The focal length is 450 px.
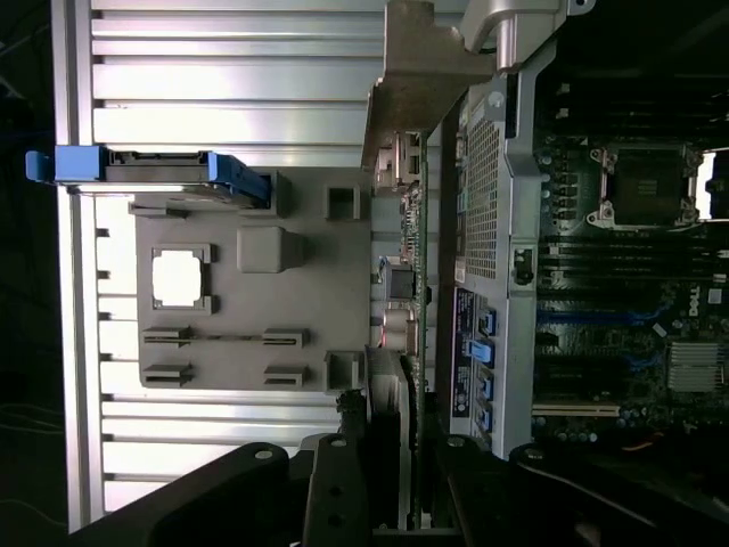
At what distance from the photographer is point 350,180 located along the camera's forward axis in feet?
1.355

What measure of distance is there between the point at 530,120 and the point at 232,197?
7.77 inches

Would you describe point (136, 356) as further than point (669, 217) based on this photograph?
Yes

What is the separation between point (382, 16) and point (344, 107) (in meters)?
0.088

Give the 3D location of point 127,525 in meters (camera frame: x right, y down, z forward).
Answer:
(-0.040, 0.041, 0.074)

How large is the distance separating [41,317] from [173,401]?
47.56 inches

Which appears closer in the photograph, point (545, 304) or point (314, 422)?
point (545, 304)

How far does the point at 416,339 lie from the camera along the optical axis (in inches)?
5.66

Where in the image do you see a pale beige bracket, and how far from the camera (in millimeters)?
(416, 82), 106 millimeters

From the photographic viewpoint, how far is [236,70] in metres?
0.413

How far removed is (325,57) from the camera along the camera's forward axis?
0.409m

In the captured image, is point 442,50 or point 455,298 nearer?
point 442,50

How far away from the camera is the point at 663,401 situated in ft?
1.334

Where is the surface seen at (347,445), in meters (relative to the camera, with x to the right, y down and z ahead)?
(-0.004, 0.040, 0.108)

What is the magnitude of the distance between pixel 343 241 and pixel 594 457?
298 millimetres

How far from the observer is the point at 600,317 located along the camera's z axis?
401mm

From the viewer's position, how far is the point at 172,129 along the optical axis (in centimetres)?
41.9

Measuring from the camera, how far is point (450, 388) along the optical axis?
0.412 m
